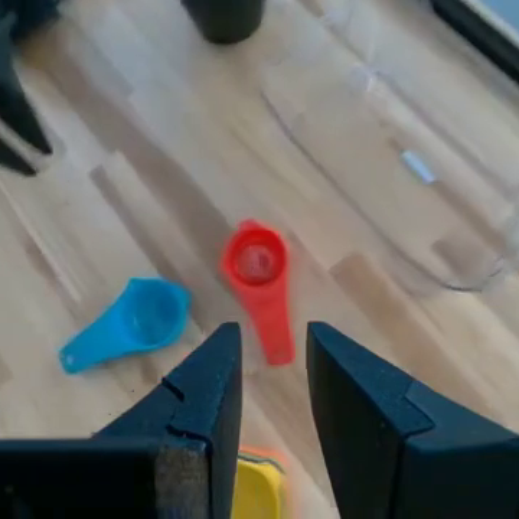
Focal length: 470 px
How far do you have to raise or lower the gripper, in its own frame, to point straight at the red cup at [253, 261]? 10.7 centimetres down
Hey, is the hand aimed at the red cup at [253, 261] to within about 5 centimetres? no
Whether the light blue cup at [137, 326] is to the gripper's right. no
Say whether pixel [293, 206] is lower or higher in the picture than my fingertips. higher
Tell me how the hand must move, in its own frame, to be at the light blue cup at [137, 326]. 10.5 centimetres to the left; 16.3 centimetres down; 30.6 centimetres forward
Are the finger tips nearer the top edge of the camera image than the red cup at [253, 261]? no
